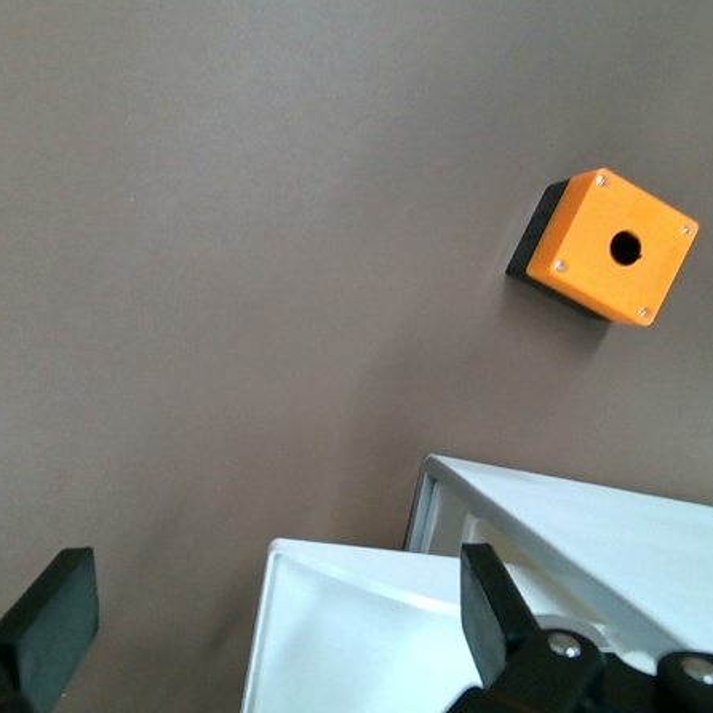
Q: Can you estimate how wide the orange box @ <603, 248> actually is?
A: From the image, the width of the orange box @ <603, 248> is estimated at 3.3 in.
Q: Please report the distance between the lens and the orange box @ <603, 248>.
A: The estimated depth of the orange box @ <603, 248> from the camera is 14.8 in.
